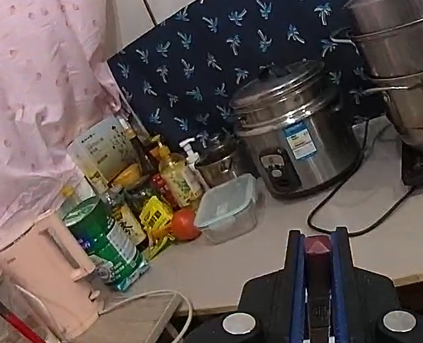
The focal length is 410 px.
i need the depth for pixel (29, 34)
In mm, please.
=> Approximately 1047 millimeters.
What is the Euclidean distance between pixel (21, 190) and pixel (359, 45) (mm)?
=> Approximately 861 millimeters.
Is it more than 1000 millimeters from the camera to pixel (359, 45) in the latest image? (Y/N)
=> N.
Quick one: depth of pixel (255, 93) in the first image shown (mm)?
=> Approximately 849 millimeters.
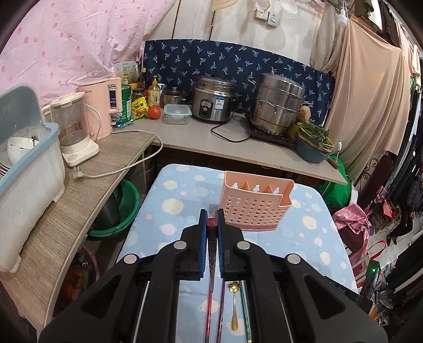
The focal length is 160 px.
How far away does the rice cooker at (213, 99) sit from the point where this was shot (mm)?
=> Approximately 818 millimeters.
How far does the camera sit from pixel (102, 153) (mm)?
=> Approximately 482 millimeters.
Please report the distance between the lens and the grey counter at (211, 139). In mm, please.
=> Approximately 754 millimeters.
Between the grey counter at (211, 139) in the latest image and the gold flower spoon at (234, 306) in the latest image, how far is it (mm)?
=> Approximately 664 millimeters.
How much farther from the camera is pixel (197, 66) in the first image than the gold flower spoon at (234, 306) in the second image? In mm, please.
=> 935 millimeters.
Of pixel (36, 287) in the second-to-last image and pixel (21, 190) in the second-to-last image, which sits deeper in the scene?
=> Pixel (21, 190) in the second-to-last image.
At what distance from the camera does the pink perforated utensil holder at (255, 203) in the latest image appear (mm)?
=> Approximately 362 millimeters.
